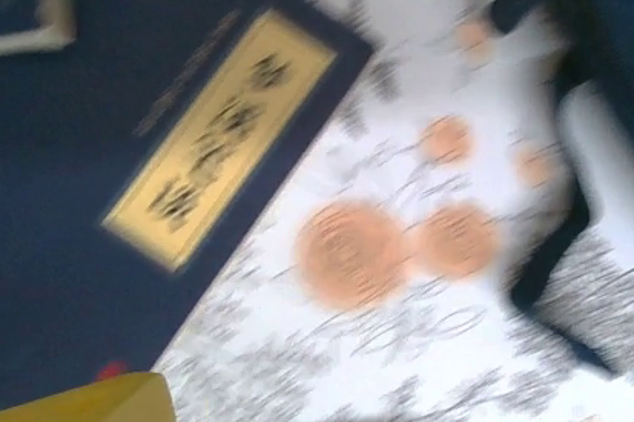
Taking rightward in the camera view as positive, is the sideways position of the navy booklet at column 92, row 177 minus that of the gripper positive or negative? negative
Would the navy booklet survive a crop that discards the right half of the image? yes
